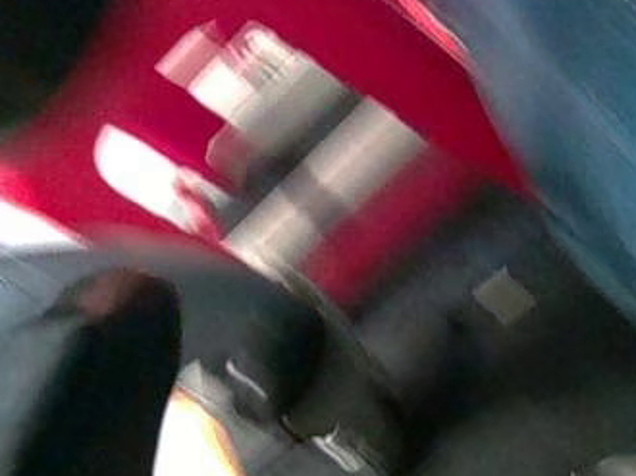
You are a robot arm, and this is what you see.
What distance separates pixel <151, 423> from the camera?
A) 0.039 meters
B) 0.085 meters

B

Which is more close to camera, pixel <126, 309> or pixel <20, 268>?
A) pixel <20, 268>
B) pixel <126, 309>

B

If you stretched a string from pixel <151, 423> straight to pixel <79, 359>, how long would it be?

0.016 meters

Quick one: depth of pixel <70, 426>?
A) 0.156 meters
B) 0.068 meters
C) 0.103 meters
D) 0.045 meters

B

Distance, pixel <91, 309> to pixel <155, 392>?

0.013 meters

